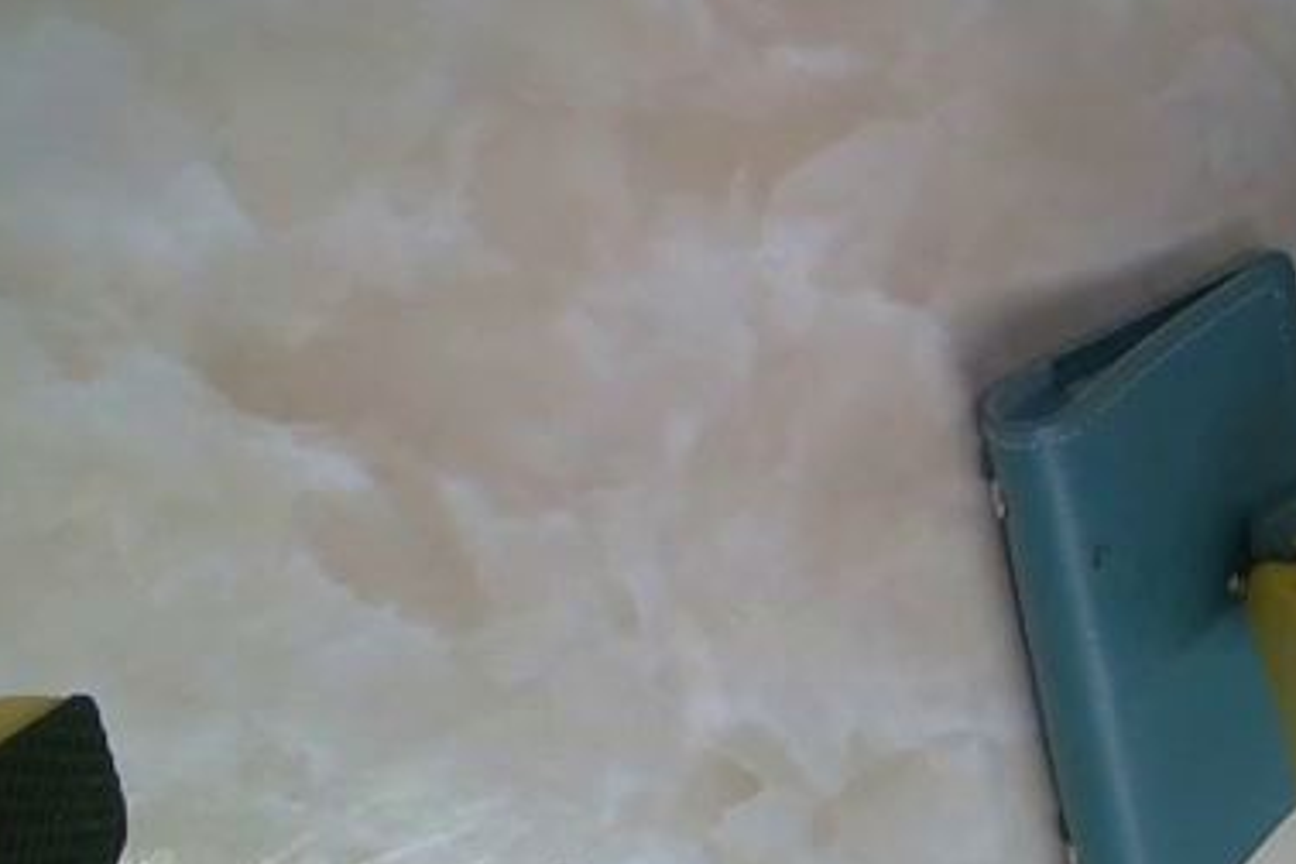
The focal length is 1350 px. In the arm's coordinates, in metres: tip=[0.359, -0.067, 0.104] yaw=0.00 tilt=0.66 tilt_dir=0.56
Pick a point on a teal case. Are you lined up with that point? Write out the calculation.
Teal case: pixel (1164, 457)
Where the gripper would land if lowered vertically: (378, 482)
Gap right in the image ~ 0.120 m
Gap up in the image ~ -0.009 m
Image right, in the arm's axes = (cos(yaw), sin(yaw)) = (cos(0.00), sin(0.00)) = (1.000, 0.000)
Image up, in the arm's axes = (-sin(yaw), cos(yaw)) = (0.000, 1.000)
Move = gap right * image right + gap up * image up = 0.120 * (1.000, 0.000) + (-0.009) * (0.000, 1.000) = (0.120, -0.009) m
New position = tip + move = (0.359, -0.067) + (0.120, -0.009) = (0.479, -0.076) m
Distance to move = sqrt(0.120**2 + (-0.009)**2) = 0.120 m
Lined up (within 0.02 m)? 0.120 >= 0.02, so no
